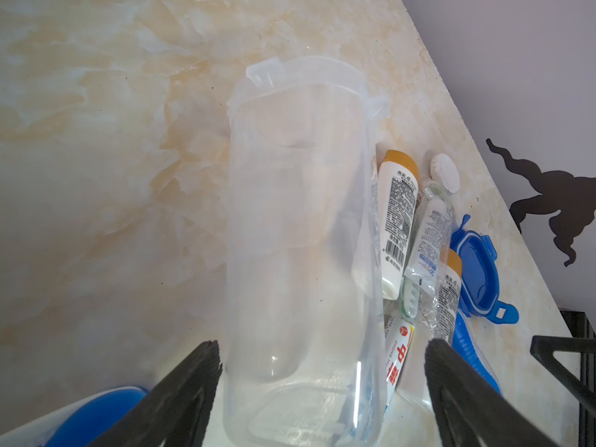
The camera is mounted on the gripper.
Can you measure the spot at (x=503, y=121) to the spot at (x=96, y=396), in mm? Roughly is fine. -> 559
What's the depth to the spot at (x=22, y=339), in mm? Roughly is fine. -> 106
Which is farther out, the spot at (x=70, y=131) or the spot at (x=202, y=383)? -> spot at (x=70, y=131)
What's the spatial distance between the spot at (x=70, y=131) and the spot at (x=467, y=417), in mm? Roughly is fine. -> 186
